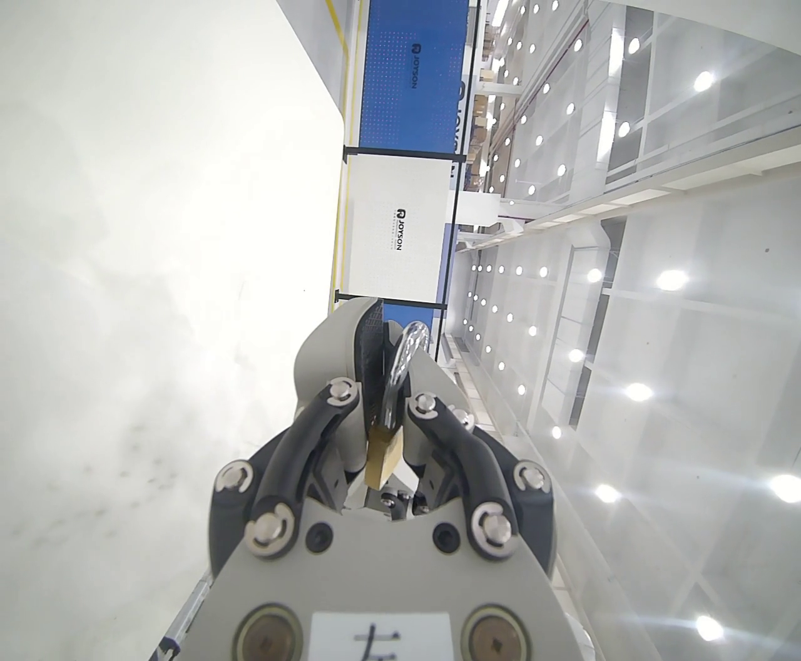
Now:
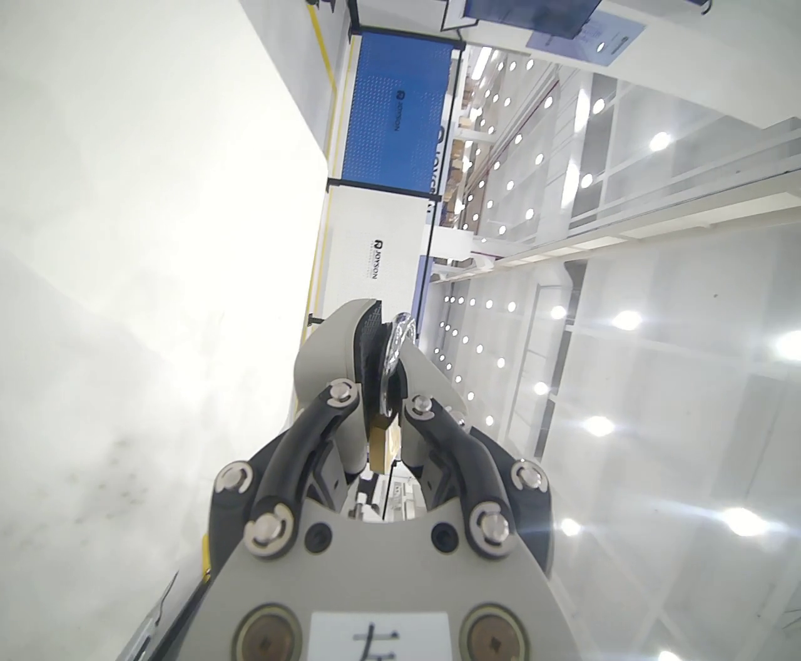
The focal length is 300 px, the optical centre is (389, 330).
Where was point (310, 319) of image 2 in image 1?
[337, 295]
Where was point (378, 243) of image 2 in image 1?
[400, 212]
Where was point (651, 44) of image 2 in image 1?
out of view
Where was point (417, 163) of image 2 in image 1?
[437, 124]
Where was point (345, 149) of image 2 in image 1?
[360, 115]
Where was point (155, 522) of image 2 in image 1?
[189, 505]
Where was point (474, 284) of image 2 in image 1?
[502, 250]
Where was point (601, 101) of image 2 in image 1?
[635, 41]
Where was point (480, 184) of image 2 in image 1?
[506, 141]
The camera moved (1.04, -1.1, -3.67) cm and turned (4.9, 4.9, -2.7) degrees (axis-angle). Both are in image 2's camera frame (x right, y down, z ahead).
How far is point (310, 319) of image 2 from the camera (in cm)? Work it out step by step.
Same point in image 1: (337, 295)
Lens distortion: small
Corrected for the turn = (337, 295) rotated by (-4.9, -4.9, 2.7) degrees = (312, 317)
Parallax in x = 312 - 310 = 2 px, too small to triangulate
Estimated depth ≈ 318.6 cm
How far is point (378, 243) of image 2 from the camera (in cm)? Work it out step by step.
Same point in image 1: (400, 212)
Lens distortion: small
Corrected for the turn = (400, 212) rotated by (-4.9, -4.9, 2.7) degrees = (379, 241)
Parallax in y = 241 - 243 = -2 px, too small to triangulate
Estimated depth ≈ 301.4 cm
